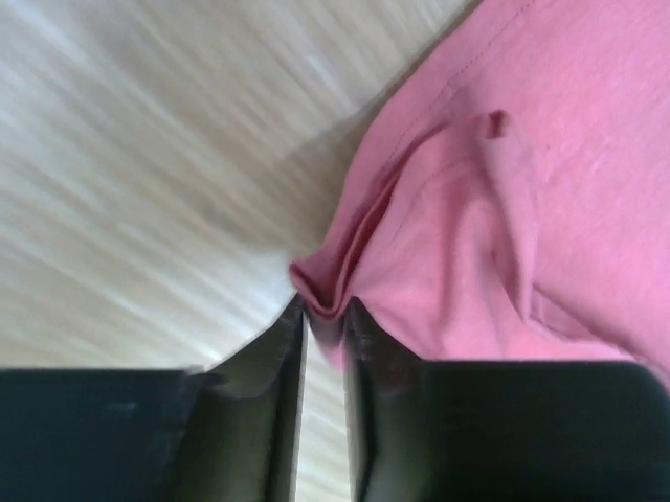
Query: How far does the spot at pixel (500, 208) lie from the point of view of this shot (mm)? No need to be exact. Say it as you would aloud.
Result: One hundred seventy-six millimetres.
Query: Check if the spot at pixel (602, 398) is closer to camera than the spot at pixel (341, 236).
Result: Yes.
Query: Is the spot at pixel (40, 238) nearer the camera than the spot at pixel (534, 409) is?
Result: No.
